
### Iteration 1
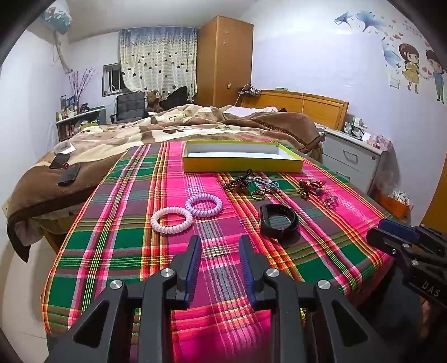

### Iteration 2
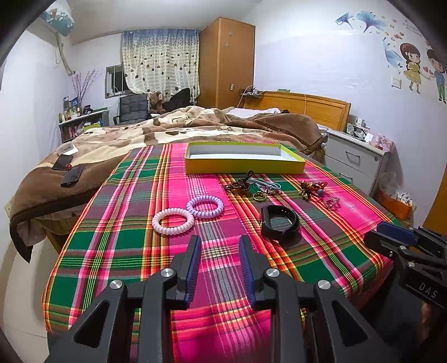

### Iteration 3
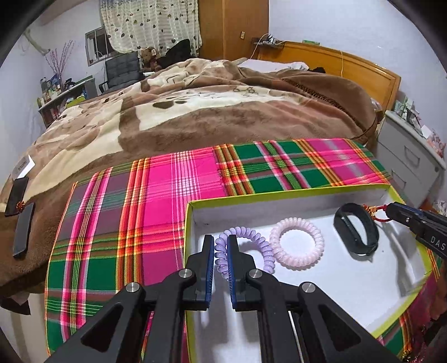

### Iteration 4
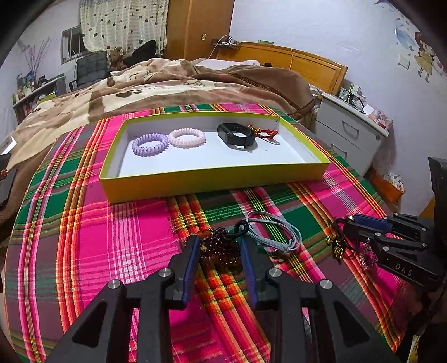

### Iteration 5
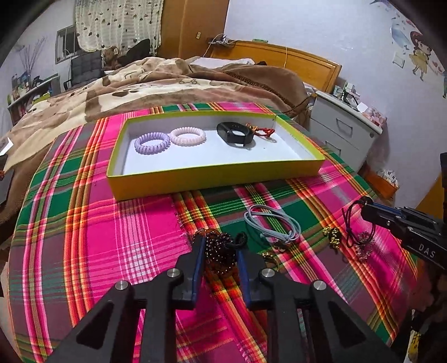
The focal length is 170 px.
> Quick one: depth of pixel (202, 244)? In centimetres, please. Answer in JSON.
{"value_cm": 10.1}
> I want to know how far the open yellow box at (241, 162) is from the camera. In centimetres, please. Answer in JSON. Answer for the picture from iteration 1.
{"value_cm": 35.6}
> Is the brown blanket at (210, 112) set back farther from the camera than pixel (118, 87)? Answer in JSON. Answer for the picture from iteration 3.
{"value": false}
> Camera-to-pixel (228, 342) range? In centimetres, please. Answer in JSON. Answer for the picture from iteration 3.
{"value_cm": 9.3}
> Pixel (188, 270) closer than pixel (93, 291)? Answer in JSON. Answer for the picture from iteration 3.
{"value": true}
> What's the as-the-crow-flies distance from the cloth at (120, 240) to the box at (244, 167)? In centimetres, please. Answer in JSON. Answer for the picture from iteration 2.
{"value_cm": 27.7}
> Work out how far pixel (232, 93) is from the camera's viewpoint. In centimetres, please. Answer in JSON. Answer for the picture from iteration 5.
{"value_cm": 66.2}
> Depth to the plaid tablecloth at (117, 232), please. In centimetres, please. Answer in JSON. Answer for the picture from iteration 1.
{"value_cm": 18.9}
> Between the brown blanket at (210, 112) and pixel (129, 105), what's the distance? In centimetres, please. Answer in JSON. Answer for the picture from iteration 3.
{"value_cm": 38.9}
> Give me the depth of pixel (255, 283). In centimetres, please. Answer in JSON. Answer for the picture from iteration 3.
{"value_cm": 7.1}
